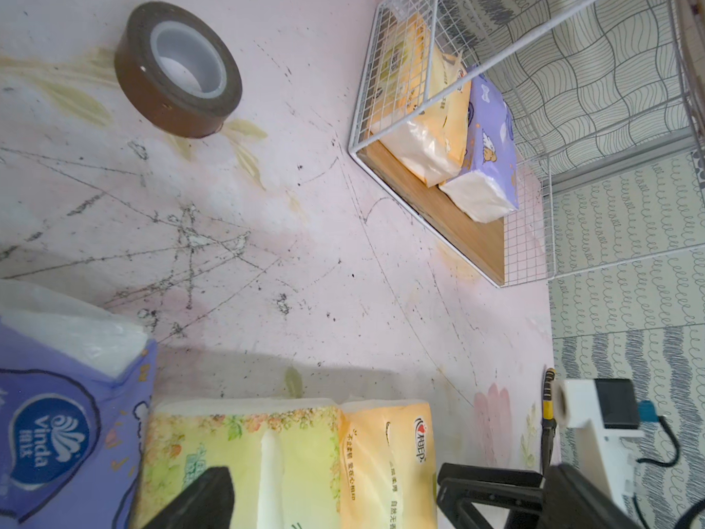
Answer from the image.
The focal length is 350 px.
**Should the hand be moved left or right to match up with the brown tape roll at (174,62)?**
left

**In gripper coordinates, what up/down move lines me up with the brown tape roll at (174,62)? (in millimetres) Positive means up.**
107

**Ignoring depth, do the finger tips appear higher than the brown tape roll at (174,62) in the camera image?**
no

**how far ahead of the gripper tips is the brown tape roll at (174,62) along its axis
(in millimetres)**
162

